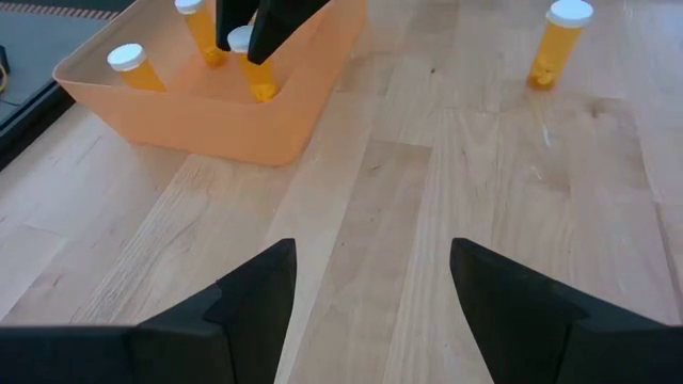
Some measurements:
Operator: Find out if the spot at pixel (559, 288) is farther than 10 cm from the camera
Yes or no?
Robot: No.
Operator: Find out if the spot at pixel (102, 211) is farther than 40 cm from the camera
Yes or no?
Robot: No.
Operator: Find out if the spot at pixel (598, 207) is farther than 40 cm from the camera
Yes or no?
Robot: No.
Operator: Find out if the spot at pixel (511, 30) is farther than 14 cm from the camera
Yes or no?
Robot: Yes.
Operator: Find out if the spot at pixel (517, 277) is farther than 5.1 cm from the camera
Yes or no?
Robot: Yes.
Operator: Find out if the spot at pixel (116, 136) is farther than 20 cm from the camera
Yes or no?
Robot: Yes.
